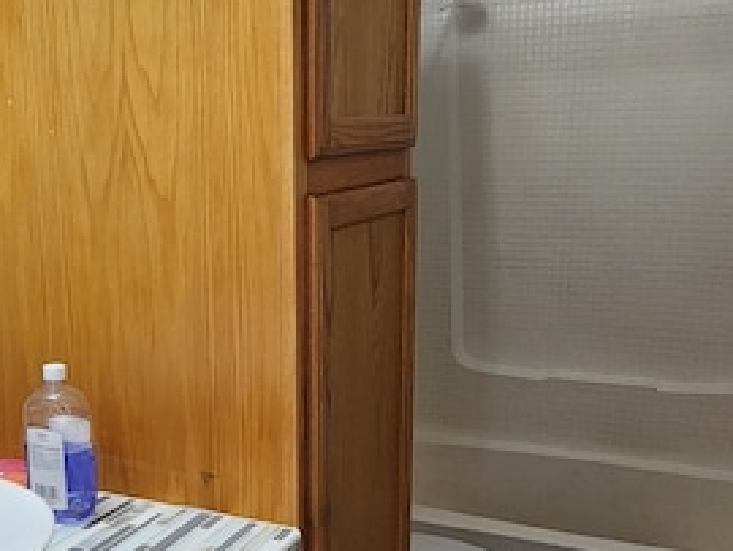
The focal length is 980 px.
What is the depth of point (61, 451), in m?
1.337
